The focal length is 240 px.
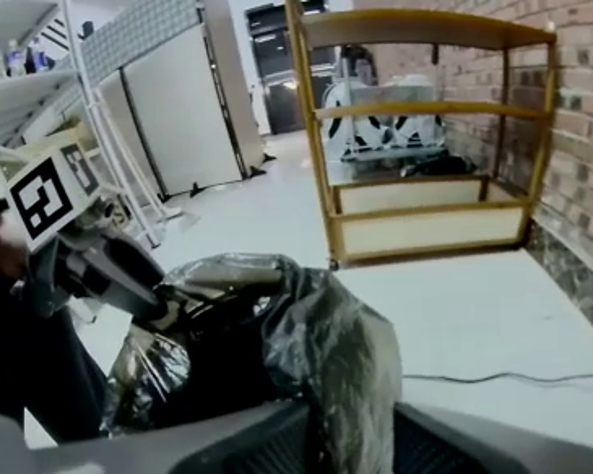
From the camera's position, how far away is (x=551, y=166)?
19.70 inches

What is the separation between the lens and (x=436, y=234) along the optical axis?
656 mm

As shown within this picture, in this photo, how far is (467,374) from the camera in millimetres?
363

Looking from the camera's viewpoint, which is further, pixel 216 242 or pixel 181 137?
pixel 181 137

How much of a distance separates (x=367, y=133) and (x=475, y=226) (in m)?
0.94

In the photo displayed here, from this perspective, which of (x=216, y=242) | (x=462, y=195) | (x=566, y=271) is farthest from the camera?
(x=216, y=242)

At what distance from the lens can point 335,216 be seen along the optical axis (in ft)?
2.24

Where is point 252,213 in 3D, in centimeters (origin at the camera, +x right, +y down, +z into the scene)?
(-24.6, -13.4, 142.3)

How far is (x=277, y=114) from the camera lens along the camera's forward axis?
534.5 centimetres

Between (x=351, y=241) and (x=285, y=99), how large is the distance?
538.2cm

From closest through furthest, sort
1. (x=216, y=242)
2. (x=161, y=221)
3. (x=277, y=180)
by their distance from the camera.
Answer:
(x=216, y=242) → (x=161, y=221) → (x=277, y=180)

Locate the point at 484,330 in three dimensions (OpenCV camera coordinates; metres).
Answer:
(0.433, 0.204, 0.434)

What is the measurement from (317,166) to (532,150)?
27.76 inches

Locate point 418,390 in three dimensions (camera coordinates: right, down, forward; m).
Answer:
(0.229, 0.292, 0.372)

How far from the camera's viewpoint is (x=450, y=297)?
55.0 centimetres

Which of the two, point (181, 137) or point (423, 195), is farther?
point (181, 137)

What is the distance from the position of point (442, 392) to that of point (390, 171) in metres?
1.38

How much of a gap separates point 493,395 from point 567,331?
29.5 cm

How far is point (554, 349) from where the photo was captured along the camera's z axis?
0.32m

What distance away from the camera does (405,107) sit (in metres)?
0.52

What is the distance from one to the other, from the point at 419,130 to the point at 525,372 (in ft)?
4.50

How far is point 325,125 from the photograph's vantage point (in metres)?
1.41

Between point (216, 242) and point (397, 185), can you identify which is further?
point (216, 242)
